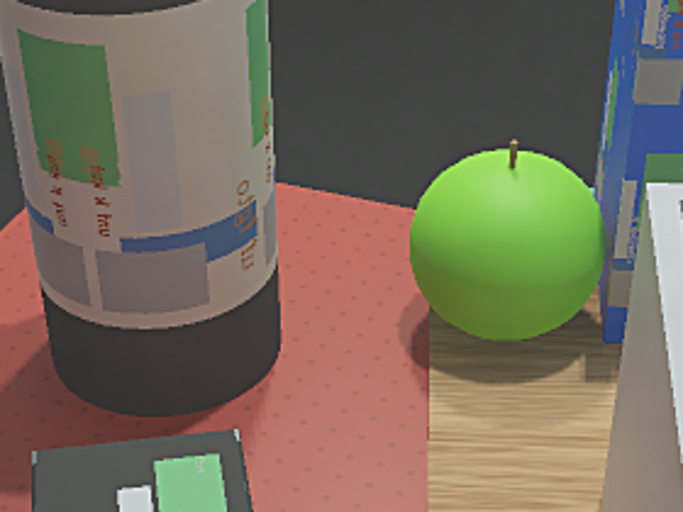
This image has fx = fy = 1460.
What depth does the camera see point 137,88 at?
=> 44.9 centimeters
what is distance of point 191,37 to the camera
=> 44.6 centimeters
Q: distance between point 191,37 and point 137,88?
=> 2.3 centimeters
